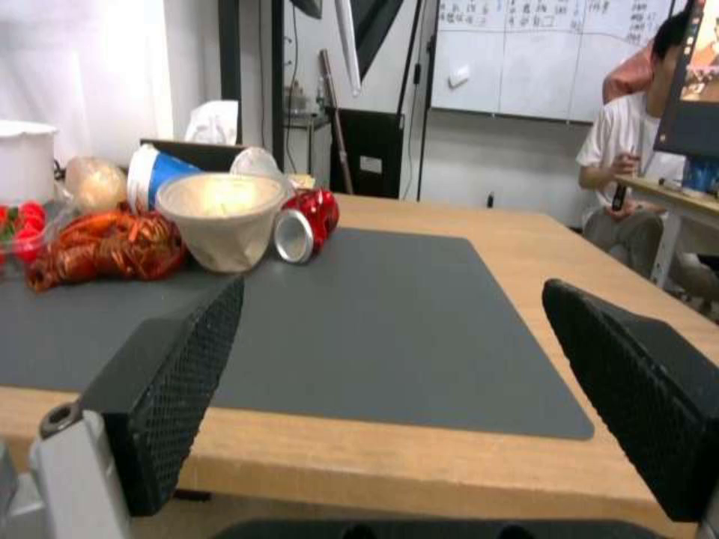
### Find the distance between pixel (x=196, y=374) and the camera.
Estimated at 3.5in.

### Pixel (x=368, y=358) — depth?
Somewhere near 11.8in.

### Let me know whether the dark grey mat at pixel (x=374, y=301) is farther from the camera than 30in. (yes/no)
No.

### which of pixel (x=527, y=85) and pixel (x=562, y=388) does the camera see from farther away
Pixel (x=527, y=85) lies farther out.

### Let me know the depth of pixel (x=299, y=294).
Its depth is about 15.4in.

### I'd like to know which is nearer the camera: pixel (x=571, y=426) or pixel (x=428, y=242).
Pixel (x=571, y=426) is closest.

